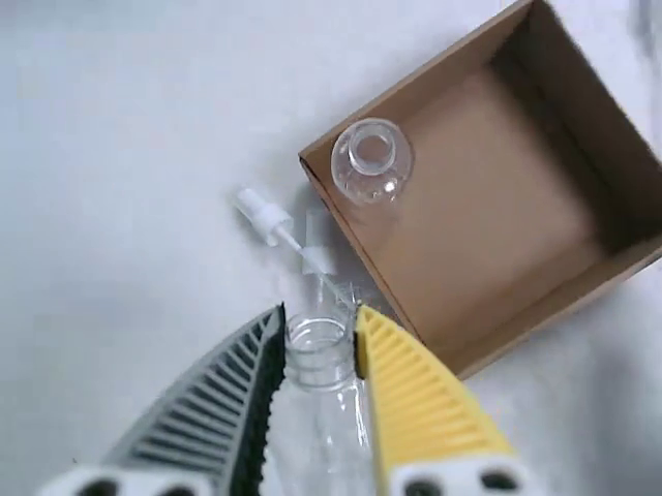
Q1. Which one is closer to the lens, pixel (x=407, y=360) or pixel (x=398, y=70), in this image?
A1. pixel (x=407, y=360)

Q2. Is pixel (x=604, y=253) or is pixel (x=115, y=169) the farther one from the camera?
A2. pixel (x=115, y=169)

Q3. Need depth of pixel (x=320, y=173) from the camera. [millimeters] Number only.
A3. 305

